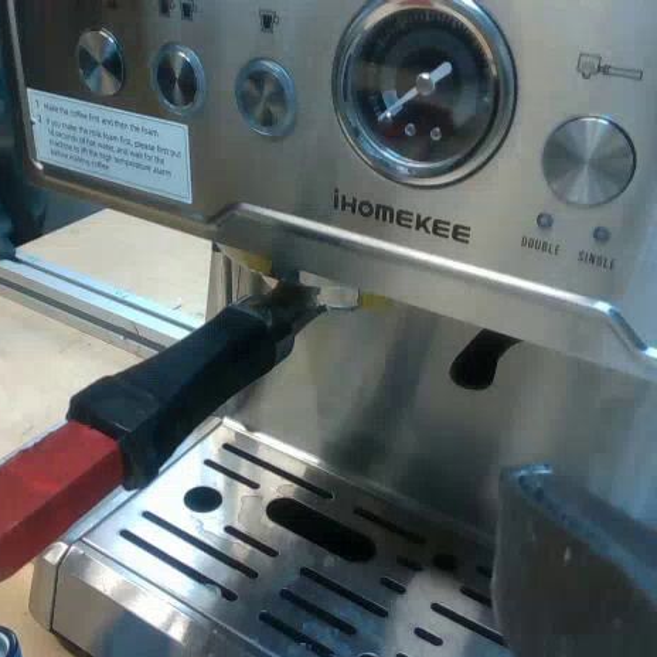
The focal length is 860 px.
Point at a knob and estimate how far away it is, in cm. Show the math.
Location: (588, 159)
Edge pixels: (589, 116), (589, 207)
Span in the image = 207 − 116 = 91 px
Physical span ≈ 2.0 cm
Distance from the camera = focal length × physical span / span in the image = 860 × 2.0 / 91 = 18.9 cm
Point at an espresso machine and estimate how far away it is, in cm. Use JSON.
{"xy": [290, 156], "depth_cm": 23.9}
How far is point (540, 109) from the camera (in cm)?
19.5
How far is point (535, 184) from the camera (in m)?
0.20
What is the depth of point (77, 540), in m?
0.40
